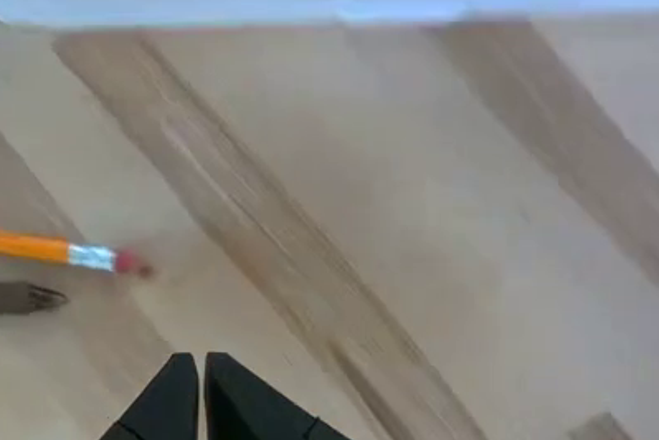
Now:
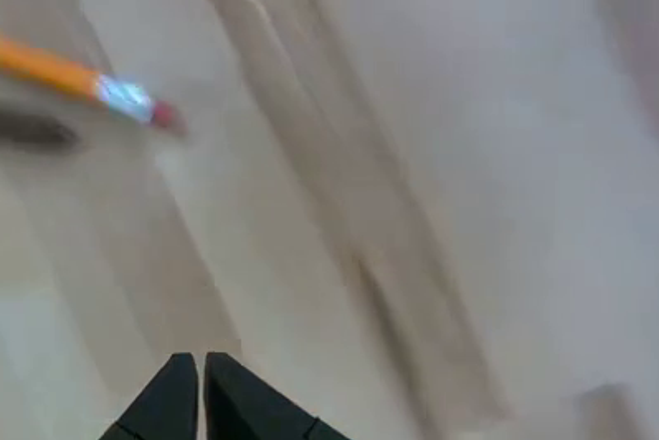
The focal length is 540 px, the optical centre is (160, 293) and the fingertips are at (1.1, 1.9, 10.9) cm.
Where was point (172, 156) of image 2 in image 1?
[144, 292]
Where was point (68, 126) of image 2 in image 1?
[43, 286]
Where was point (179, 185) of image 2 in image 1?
[156, 316]
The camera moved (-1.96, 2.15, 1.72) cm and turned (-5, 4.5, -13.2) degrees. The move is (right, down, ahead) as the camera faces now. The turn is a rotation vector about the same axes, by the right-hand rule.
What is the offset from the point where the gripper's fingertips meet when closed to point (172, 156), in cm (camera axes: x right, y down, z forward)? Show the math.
In image 1: (144, 292)
Lens distortion: small
Without the rotation = (144, 292) rotated by (5, -4.5, 13.2) degrees = (108, 236)
Shift in y = 236 - 156 = 80 px
Pixels from centre = 236 - 293 = -57 px
Depth = (focal length * move down - pixels from centre * move ahead) / shift = (540 * 2.15 - (-57) * 1.72) / 80 = (1161 - (-98.04)) / 80 = 1259.04 / 80 = 15.7 cm
Right of the camera = (x - centre x) * depth / focal length = (172 - 160) * 15.7 / 540 = 0.3 cm
Down from the camera = (y - centre y) * depth / focal length = (156 - 293) * 15.7 / 540 = -4.0 cm
Offset = (right, down, depth) - fingertips = (0.3, -4.0, 15.7) - (1.1, 1.9, 10.9) = (-0.8, -5.9, 4.8) cm
Between the fingers? no
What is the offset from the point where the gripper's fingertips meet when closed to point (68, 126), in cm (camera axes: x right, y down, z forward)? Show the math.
In image 1: (43, 286)
Lens distortion: small
Without the rotation = (43, 286) rotated by (5, -4.5, 13.2) degrees = (7, 206)
Shift in y = 206 - 126 = 80 px
Pixels from centre = 206 - 293 = -87 px
Depth = (focal length * move down - pixels from centre * move ahead) / shift = (540 * 2.15 - (-87) * 1.72) / 80 = (1161 - (-149.64)) / 80 = 1310.64 / 80 = 16.4 cm
Right of the camera = (x - centre x) * depth / focal length = (68 - 160) * 16.4 / 540 = -2.8 cm
Down from the camera = (y - centre y) * depth / focal length = (126 - 293) * 16.4 / 540 = -5.1 cm
Offset = (right, down, depth) - fingertips = (-2.8, -5.1, 16.4) - (1.1, 1.9, 10.9) = (-3.9, -7.0, 5.5) cm
Between the fingers? no
